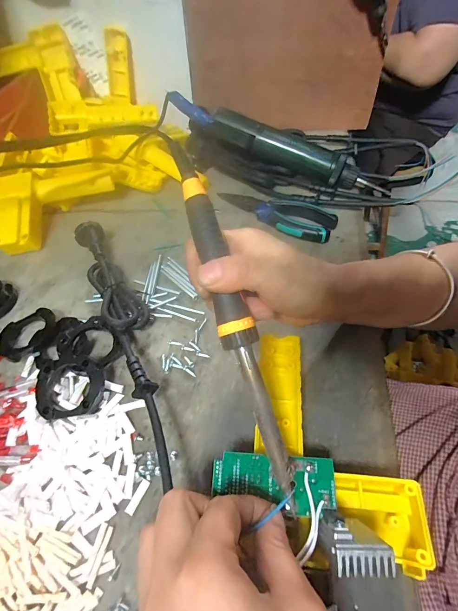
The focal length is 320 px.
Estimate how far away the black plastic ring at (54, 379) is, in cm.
27.5
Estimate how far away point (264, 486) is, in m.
0.198
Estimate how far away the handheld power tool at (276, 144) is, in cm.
41.9
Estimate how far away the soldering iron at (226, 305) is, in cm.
20.6
